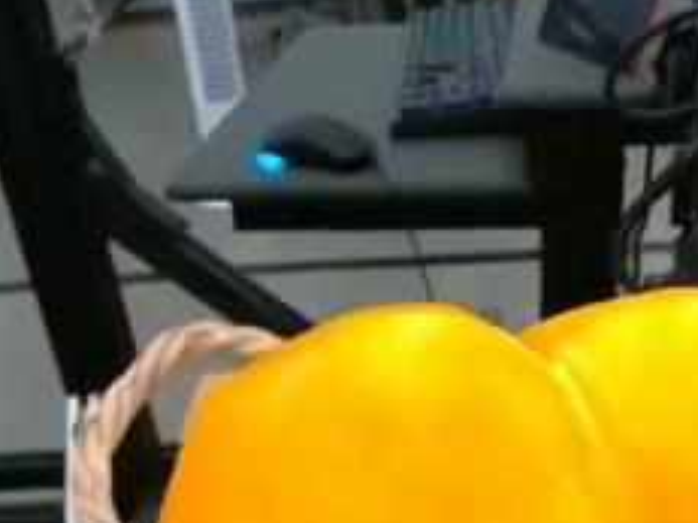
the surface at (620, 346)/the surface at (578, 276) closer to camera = surface at (620, 346)
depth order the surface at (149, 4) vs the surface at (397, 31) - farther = surface at (149, 4)
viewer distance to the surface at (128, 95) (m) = 4.43
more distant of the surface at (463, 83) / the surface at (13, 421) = surface at (13, 421)
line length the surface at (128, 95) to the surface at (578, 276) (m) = 3.76
